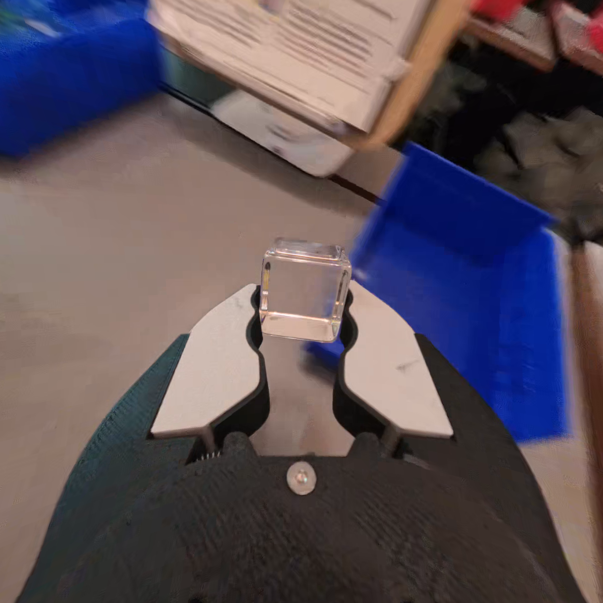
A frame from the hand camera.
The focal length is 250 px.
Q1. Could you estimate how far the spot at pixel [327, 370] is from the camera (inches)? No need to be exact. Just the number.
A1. 11

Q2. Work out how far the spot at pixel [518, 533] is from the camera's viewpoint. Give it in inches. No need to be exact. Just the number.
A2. 2

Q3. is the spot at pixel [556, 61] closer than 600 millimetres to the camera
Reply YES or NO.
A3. NO

